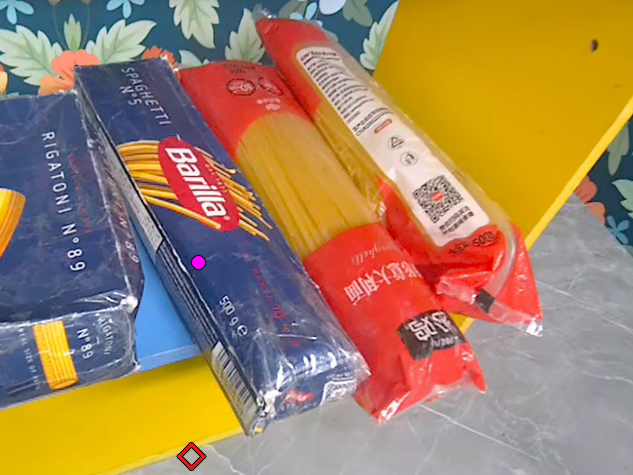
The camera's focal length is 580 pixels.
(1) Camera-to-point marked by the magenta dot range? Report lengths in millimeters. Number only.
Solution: 299
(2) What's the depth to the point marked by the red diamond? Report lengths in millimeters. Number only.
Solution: 413
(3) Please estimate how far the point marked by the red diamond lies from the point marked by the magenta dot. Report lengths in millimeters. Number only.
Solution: 185
